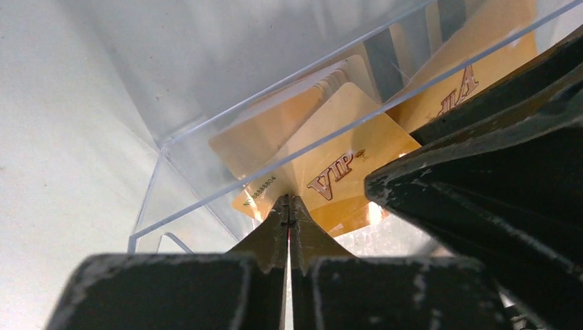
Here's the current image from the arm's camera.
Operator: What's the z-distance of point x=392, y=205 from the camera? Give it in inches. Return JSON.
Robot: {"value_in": 5}
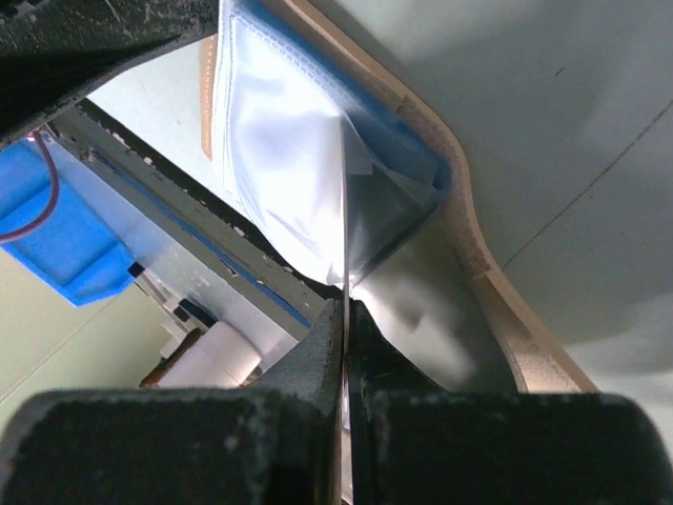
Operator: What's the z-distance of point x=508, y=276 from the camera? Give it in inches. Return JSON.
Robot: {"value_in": 5}
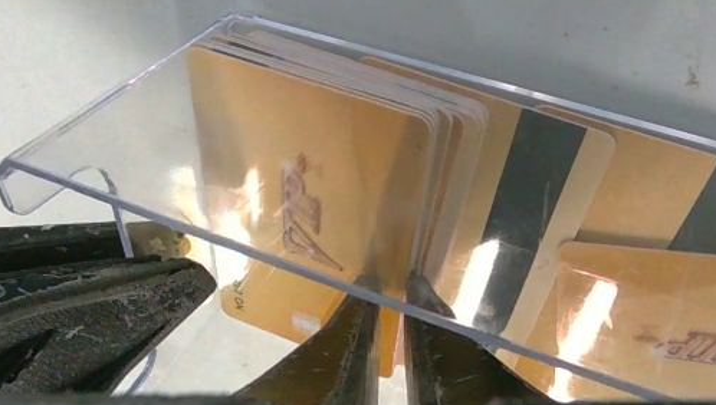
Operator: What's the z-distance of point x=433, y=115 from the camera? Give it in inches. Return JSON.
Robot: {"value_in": 5}
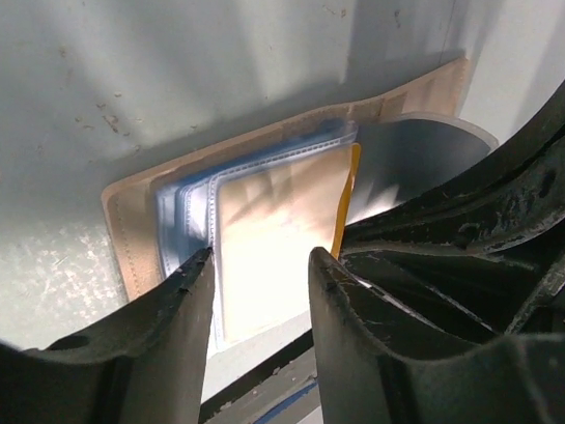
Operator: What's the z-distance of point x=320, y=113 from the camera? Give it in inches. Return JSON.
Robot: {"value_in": 6}
